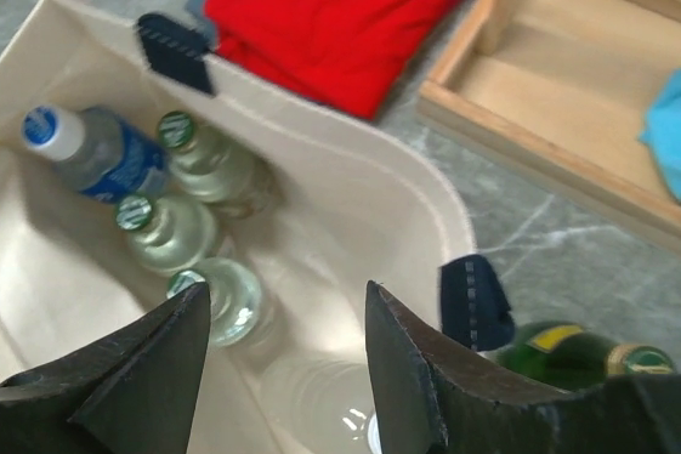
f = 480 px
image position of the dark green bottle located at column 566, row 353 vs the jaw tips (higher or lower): Lower.
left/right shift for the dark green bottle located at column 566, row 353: 170 millimeters to the right.
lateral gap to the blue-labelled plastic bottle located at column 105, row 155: 128 millimeters to the left.
